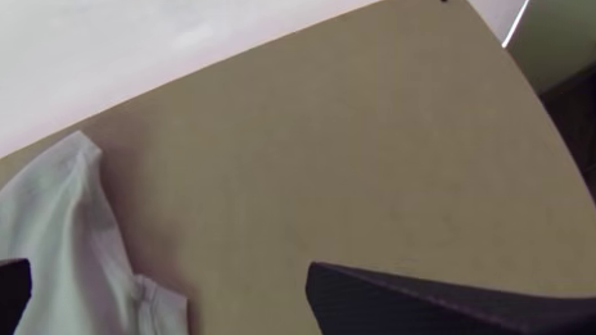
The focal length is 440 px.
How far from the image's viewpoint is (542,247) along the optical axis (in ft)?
0.87

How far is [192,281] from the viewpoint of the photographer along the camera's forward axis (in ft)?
0.87

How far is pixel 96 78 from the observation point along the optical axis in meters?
0.33

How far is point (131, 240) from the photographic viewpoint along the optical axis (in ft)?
0.91

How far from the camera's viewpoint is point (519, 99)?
304mm

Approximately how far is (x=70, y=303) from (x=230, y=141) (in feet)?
0.52

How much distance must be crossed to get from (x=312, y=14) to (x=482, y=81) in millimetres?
164

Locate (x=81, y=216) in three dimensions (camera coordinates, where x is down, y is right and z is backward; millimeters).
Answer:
(36, -151, -283)

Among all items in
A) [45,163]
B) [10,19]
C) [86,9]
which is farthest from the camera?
[45,163]

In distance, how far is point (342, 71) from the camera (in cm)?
31.7

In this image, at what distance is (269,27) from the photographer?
1.225ft

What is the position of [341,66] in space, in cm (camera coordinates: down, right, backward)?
(-7.3, 3.4, -31.8)

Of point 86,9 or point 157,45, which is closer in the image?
point 86,9

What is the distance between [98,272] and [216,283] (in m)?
0.08

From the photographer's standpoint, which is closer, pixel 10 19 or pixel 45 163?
pixel 10 19

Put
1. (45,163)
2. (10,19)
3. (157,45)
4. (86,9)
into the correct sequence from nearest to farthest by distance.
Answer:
(10,19) < (86,9) < (45,163) < (157,45)

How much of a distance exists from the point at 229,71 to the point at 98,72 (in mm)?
109

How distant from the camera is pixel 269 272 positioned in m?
0.27

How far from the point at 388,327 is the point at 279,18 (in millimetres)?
332

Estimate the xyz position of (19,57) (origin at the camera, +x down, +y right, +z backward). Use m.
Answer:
(-0.085, -0.202, -0.273)

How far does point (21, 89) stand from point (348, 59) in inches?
10.14

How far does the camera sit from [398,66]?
31.6 centimetres

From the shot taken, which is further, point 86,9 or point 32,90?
point 32,90
